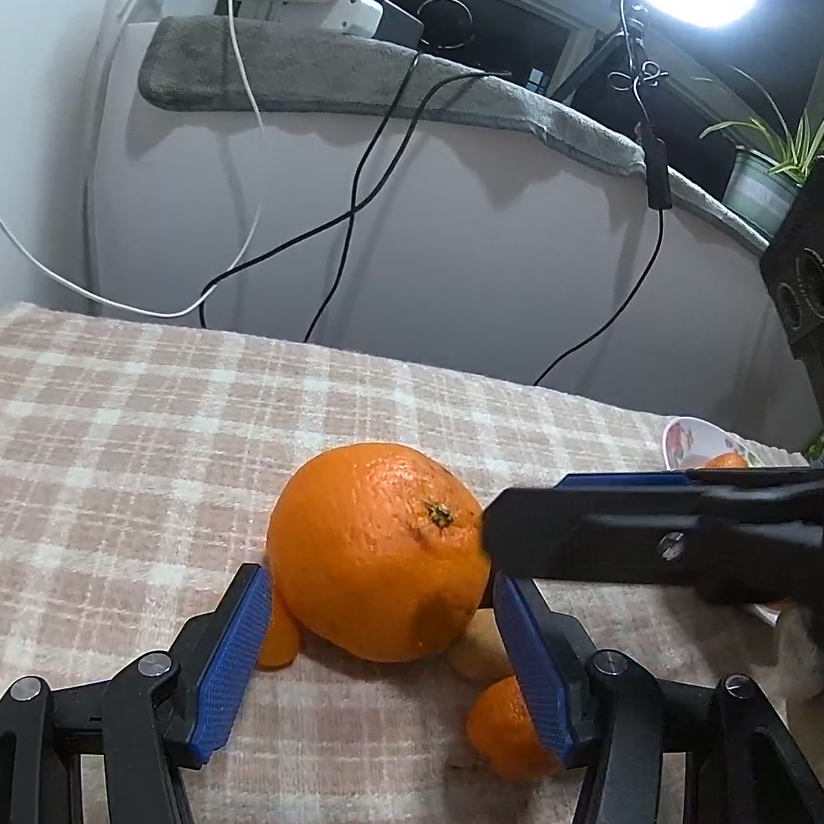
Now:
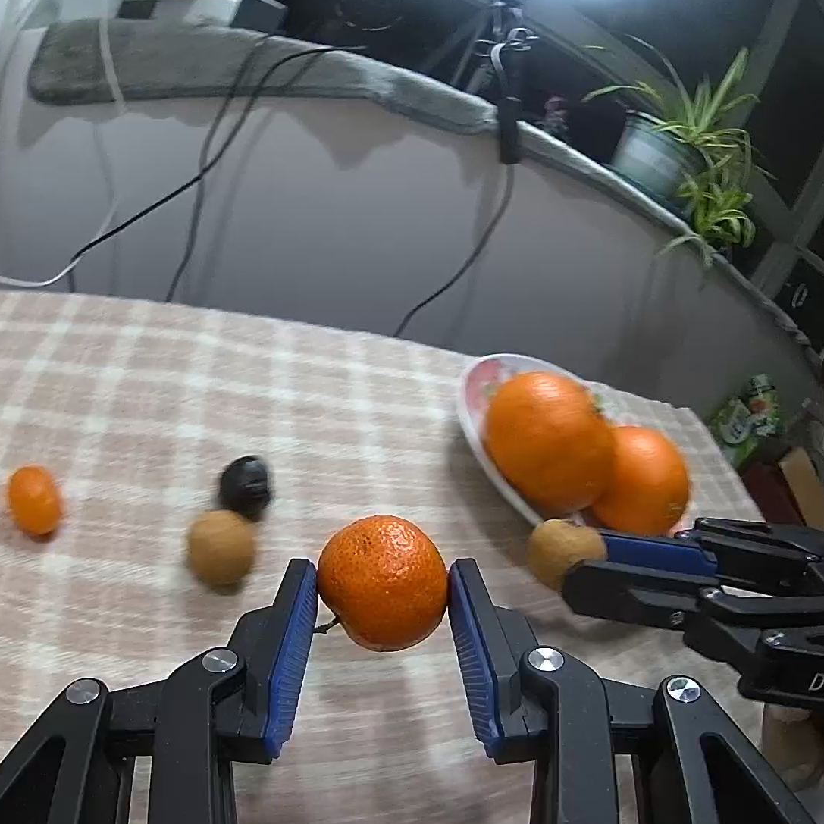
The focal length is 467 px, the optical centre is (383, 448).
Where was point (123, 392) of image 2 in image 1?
hidden
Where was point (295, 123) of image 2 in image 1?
[449, 152]
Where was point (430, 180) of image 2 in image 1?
[581, 221]
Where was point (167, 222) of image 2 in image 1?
[305, 251]
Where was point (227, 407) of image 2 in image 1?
hidden
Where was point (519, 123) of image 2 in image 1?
[667, 167]
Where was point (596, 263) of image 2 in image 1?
[721, 308]
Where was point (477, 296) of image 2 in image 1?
[614, 341]
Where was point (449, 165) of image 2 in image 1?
[598, 208]
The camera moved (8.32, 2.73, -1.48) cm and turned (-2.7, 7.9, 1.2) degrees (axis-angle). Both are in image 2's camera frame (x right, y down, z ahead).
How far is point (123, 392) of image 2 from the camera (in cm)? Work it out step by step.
Match in image 1: hidden, so can't triangulate
Depth ≈ 21.3 cm
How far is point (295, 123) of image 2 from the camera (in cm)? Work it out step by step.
Match in image 1: (449, 152)
Lens distortion: too large to triangulate
Depth ≈ 33.7 cm
